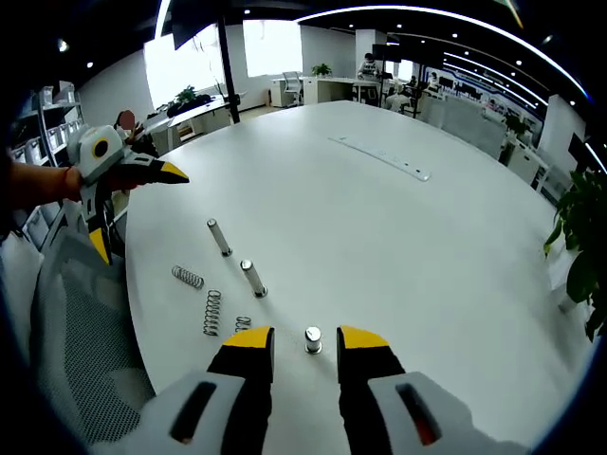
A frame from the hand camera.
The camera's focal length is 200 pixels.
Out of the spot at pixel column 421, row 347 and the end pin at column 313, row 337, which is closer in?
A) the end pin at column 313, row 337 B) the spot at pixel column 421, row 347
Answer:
A) the end pin at column 313, row 337
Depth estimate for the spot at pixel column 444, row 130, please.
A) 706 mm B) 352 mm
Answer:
A) 706 mm
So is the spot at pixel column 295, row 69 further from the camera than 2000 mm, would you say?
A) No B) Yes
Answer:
B) Yes
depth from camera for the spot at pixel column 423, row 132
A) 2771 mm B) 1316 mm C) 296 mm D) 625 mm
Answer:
D) 625 mm
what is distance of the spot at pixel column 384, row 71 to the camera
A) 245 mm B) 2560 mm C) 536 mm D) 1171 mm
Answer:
B) 2560 mm
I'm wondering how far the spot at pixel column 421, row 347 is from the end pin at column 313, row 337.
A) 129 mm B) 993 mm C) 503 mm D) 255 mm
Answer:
A) 129 mm
